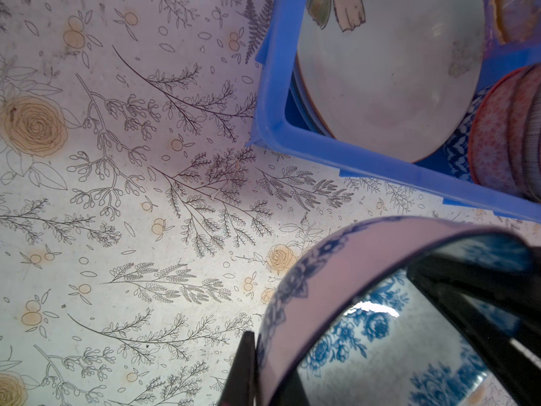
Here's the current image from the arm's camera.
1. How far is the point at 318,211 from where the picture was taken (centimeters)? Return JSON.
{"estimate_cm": 24.4}
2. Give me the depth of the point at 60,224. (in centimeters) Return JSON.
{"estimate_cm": 17.3}
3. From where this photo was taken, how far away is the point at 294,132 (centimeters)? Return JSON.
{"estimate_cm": 12.1}
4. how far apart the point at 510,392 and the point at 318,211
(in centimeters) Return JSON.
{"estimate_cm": 17.2}
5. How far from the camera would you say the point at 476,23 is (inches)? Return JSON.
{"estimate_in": 8.8}
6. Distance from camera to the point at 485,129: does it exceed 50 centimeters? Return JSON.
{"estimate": false}
